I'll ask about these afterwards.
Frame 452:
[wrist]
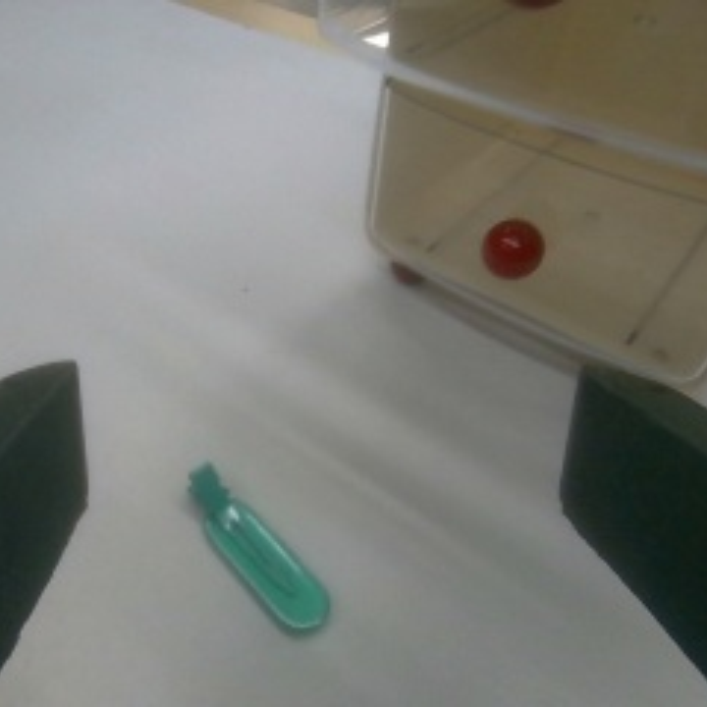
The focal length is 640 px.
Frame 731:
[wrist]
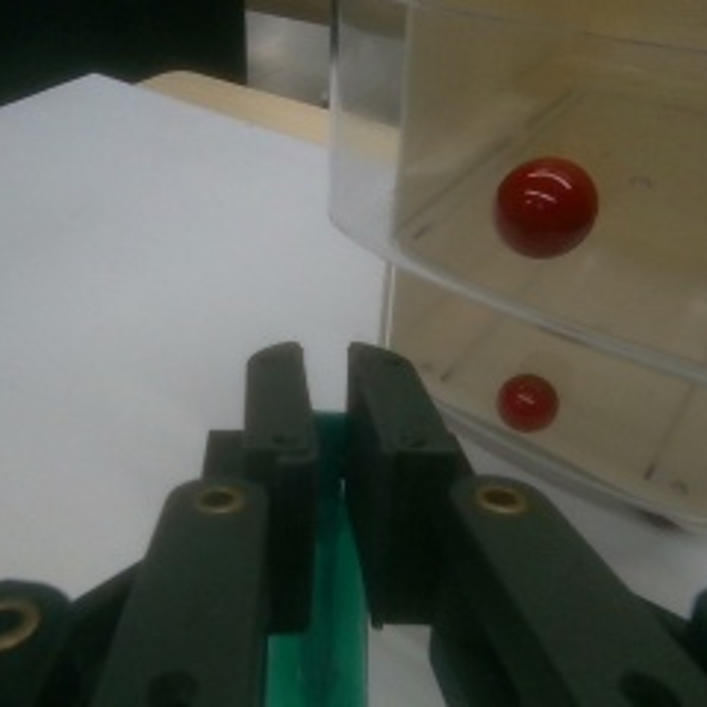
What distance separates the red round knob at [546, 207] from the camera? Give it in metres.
0.108
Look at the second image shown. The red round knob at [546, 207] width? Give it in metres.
0.016
